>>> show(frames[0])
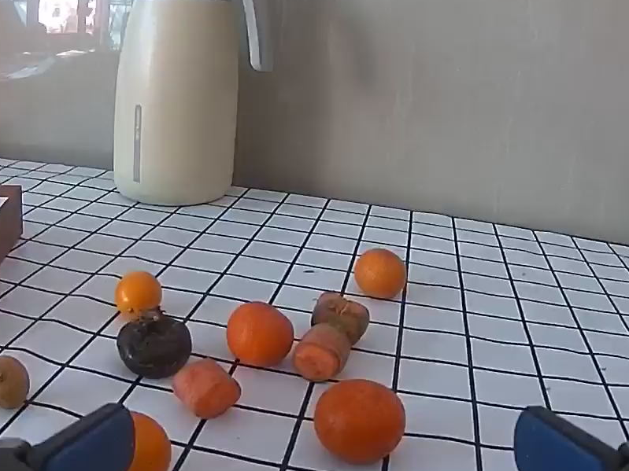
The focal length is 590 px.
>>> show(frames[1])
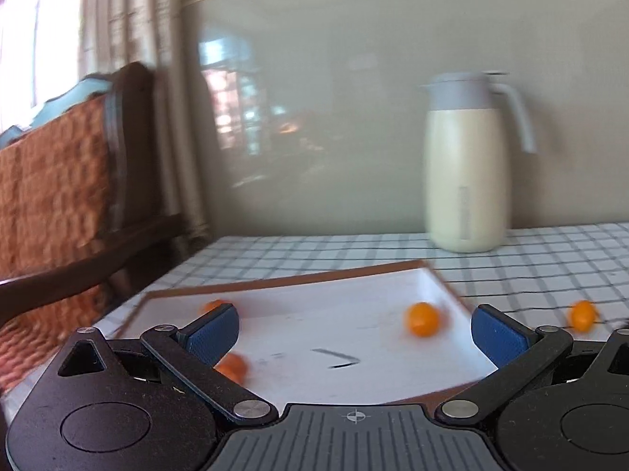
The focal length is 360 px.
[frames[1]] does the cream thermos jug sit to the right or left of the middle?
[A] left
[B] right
B
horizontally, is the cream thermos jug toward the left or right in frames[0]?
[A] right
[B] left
B
